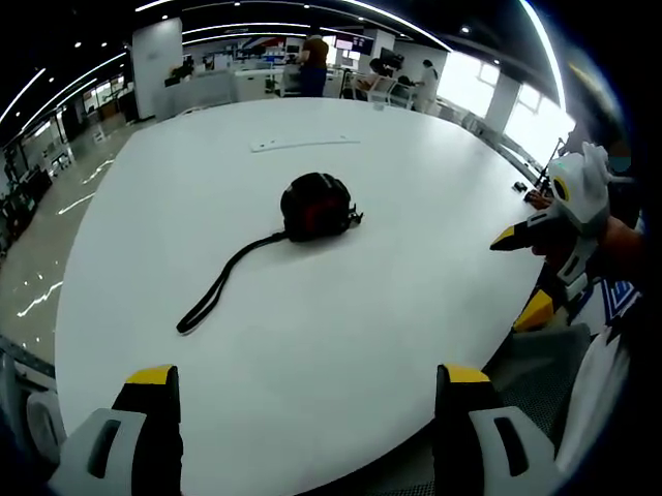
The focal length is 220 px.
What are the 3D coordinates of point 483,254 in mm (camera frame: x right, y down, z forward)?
(320, -13, 335)

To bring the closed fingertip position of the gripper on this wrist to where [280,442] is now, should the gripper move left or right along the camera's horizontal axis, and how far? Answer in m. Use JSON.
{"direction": "left", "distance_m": 0.038}

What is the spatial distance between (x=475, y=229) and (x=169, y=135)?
0.916 m

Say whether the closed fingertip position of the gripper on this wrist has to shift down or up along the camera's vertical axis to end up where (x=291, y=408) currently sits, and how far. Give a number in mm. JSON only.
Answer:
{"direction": "down", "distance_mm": 82}

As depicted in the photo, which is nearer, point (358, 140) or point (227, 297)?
point (227, 297)

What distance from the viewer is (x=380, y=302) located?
25.4 cm

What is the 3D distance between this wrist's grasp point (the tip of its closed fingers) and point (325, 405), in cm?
10.4

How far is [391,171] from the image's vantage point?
458 mm

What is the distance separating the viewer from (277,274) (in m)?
0.262

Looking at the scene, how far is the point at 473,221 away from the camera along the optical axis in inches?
15.52

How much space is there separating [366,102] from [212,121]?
0.835 m

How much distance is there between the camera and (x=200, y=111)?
687 mm

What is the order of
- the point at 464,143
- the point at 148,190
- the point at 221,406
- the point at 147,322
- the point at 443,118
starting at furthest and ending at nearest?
the point at 443,118, the point at 464,143, the point at 148,190, the point at 147,322, the point at 221,406

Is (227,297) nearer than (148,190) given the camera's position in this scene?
Yes

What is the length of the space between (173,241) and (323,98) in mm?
1034

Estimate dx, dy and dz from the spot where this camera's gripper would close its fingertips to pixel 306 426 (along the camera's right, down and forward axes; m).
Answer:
(-0.014, 0.098, 0.050)

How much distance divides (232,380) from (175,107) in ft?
4.091

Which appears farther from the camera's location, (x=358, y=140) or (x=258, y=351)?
(x=358, y=140)

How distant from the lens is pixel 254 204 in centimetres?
33.4

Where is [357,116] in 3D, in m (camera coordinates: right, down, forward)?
(0.158, -0.582, 0.727)

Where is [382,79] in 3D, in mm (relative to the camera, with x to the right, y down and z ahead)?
(1099, -3124, 2650)

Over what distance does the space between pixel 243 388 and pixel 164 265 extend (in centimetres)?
19.3

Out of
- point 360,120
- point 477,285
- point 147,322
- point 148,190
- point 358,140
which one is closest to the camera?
point 147,322

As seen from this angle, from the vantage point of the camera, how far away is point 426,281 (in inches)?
11.04

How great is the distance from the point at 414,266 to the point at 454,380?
237mm

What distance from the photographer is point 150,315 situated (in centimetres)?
20.4

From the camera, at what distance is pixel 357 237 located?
313mm
